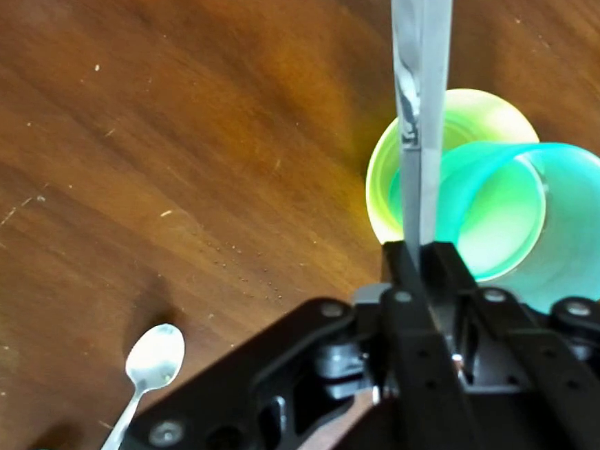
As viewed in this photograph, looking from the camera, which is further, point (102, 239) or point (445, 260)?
point (102, 239)

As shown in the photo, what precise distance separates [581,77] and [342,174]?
19.2cm

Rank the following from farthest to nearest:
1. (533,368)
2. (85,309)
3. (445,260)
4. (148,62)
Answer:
(85,309)
(148,62)
(445,260)
(533,368)

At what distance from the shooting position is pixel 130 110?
32.6cm

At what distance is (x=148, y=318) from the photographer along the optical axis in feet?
1.162

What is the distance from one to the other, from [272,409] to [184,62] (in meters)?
0.273

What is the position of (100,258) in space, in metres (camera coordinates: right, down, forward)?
(-0.131, 0.022, 0.342)

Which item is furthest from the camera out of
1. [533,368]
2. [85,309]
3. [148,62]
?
[85,309]

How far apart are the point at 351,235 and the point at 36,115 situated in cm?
21.6

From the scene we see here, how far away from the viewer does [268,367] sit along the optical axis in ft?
0.330

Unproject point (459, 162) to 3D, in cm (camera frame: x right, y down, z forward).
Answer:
(8.4, -3.3, 25.9)

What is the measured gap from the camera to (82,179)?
33.1 centimetres

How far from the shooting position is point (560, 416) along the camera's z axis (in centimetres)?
7.8

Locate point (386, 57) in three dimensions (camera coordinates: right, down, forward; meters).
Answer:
(0.059, -0.114, 0.338)

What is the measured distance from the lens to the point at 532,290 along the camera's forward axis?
27.1 cm

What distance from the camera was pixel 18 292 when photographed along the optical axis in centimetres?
34.0

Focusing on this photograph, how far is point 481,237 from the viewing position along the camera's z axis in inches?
12.36

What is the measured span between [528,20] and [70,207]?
33.5cm

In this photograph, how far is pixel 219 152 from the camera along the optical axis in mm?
338

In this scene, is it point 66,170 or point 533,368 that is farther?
point 66,170

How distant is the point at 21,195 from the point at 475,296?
0.300 meters

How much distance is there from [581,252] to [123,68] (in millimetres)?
287

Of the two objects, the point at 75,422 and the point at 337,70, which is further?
the point at 75,422
